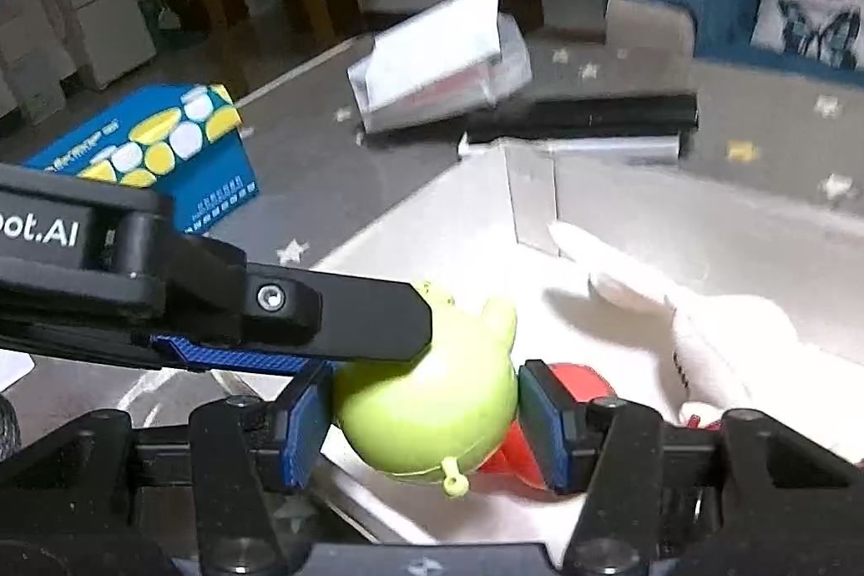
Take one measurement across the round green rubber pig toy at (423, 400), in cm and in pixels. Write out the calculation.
Real size ≈ 4.2 cm
Endpoints: (396, 477), (457, 306)
Apparent size = √((457 - 396)² + (477 - 306)²) = 182 px
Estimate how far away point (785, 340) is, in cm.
20.1
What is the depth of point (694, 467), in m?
0.084
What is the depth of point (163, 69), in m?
3.799
